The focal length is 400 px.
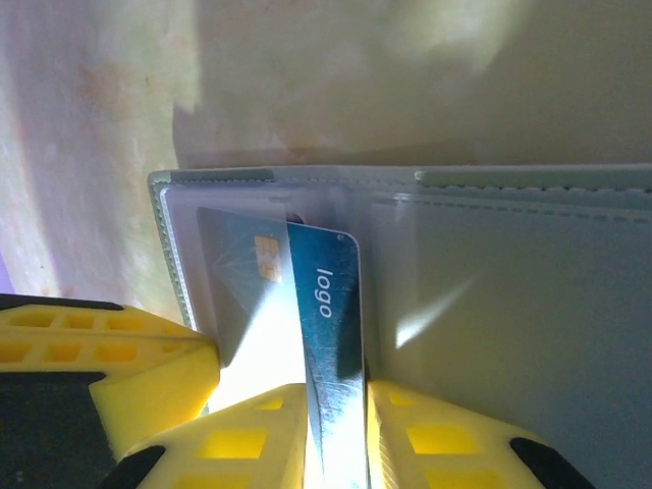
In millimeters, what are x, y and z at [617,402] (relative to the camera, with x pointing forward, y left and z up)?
(60, -44, -24)

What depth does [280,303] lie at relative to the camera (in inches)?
3.81

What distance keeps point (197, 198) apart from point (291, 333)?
1.76 inches

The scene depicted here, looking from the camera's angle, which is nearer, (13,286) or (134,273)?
(134,273)

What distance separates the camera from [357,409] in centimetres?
9.1

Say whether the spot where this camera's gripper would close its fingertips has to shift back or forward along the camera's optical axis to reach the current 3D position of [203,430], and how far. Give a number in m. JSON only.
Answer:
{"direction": "back", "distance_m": 0.024}

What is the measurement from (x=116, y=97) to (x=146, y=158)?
27 millimetres

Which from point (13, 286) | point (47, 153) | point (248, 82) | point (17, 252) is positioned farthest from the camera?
point (13, 286)

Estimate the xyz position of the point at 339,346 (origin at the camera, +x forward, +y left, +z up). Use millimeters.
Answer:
(87, -2, -22)

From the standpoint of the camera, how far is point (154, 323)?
127 millimetres

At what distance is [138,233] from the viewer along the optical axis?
0.567 ft

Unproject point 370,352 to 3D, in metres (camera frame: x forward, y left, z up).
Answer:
(0.088, -0.009, -0.024)

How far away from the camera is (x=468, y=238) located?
6.8cm

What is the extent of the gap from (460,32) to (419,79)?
0.033 feet

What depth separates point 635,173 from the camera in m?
0.05

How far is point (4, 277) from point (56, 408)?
1.573 feet

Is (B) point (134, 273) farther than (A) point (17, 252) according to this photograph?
No

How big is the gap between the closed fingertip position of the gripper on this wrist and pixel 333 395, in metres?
0.001

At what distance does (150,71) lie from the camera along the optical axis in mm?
129

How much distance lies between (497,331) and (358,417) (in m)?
0.04

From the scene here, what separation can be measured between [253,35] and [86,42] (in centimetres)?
10.2

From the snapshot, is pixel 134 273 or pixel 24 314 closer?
pixel 24 314

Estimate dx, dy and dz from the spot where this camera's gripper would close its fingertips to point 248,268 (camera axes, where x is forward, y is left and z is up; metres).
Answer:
(0.008, 0.022, 0.031)

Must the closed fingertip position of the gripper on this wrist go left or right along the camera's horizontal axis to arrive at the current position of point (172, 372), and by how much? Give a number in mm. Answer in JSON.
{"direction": "left", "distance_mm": 44}

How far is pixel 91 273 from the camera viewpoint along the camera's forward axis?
238 millimetres

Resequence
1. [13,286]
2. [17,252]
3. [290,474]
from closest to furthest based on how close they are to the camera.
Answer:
1. [290,474]
2. [17,252]
3. [13,286]

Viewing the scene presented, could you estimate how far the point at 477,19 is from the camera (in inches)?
2.43
